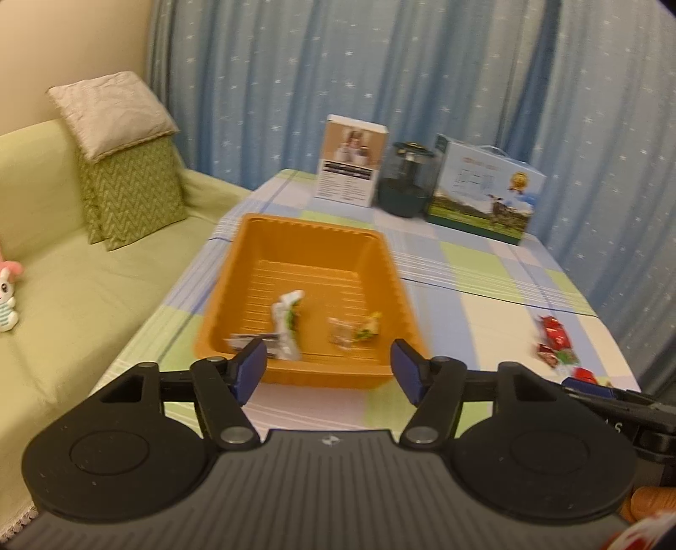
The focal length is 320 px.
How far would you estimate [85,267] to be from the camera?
81.1cm

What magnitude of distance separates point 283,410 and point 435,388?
233 mm

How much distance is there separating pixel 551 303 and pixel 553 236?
0.449m

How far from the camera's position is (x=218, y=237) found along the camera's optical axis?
50.4 centimetres

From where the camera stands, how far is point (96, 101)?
76.5cm

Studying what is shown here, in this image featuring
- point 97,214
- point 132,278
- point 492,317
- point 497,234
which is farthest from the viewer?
point 97,214

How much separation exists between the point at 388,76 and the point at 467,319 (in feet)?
2.576

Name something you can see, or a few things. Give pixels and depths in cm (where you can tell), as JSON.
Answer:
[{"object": "dark green lantern", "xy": [406, 182], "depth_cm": 69.1}, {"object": "handle", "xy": [495, 149]}, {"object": "white-and-green packet", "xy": [290, 322], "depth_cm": 34.3}, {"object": "white box", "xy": [351, 163], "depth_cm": 67.0}, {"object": "blue curtain", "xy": [380, 64], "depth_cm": 82.9}, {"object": "green sofa", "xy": [64, 296], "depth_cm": 69.3}]

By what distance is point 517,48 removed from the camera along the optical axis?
0.598 meters

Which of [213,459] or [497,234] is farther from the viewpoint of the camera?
[497,234]

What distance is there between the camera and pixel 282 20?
0.861m

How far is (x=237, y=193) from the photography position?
1.134 metres

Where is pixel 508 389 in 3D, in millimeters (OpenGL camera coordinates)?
(50, -34, -74)

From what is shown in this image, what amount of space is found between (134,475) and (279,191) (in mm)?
700

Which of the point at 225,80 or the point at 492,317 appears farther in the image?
the point at 225,80

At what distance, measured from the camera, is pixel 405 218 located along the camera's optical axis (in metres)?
0.712

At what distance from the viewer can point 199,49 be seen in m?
1.028

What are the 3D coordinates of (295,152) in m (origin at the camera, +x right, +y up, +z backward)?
(-0.128, 0.417, -1.098)
